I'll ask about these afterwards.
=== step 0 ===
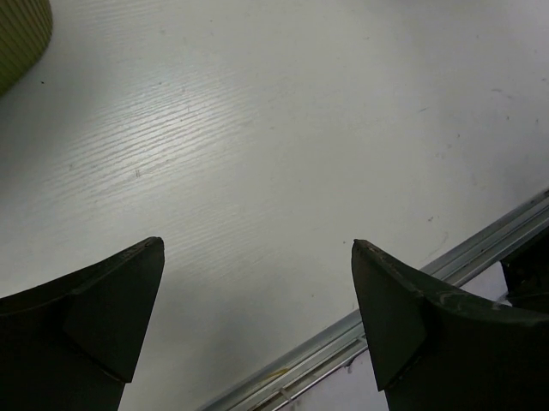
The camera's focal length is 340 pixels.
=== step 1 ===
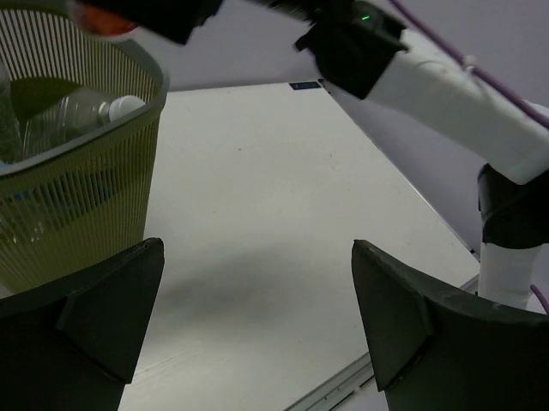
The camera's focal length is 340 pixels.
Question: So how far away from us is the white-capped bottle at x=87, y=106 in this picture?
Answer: about 37 cm

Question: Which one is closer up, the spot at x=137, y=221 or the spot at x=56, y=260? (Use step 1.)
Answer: the spot at x=56, y=260

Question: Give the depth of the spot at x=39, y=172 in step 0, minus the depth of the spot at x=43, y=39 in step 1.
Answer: -15 cm

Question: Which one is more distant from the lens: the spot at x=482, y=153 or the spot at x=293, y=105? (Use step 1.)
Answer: the spot at x=293, y=105

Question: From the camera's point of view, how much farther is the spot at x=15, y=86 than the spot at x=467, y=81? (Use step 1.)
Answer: about 13 cm

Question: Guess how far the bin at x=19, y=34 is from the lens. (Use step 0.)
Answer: about 21 cm

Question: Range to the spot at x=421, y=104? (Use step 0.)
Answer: about 36 cm

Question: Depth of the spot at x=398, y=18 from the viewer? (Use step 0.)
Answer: about 36 cm

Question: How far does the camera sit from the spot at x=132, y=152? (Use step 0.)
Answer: about 27 cm

